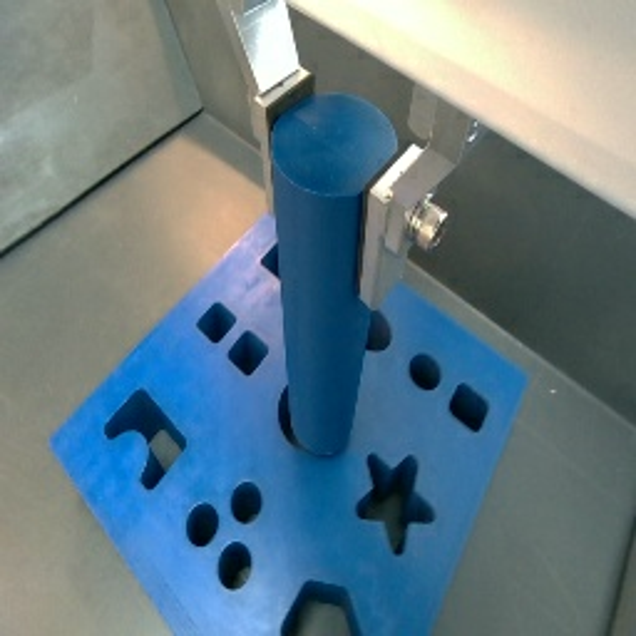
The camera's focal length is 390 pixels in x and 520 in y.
The estimated depth of pixel (319,555) from the camera is 216 mm.
Pixel (612,468) lies at roughly 291 mm from the camera.
From where the picture was taken, pixel (192,567) is about 212 mm away.
Pixel (321,284) has a depth from the camera of 135 mm.
From pixel (321,284) to pixel (537,465) it is 248 mm.
